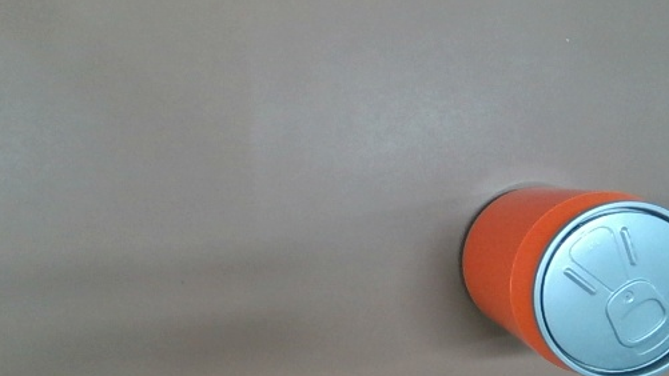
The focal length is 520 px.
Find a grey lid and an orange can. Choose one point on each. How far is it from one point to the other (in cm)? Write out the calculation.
Grey lid: at (622, 295), depth ~ 46.5 cm
Orange can: at (600, 278), depth ~ 46.4 cm
Difference across the image ~ 2.7 cm
Depth difference = 46.5 - 46.4 = 0.1 cm
Straight-line distance = sqrt(difference across the image**2 + depth difference**2) = sqrt(2.7**2 + 0.1**2) = 2.7 cm
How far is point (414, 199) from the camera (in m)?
0.649
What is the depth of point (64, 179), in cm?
63.5
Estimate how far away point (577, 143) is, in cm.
64.5
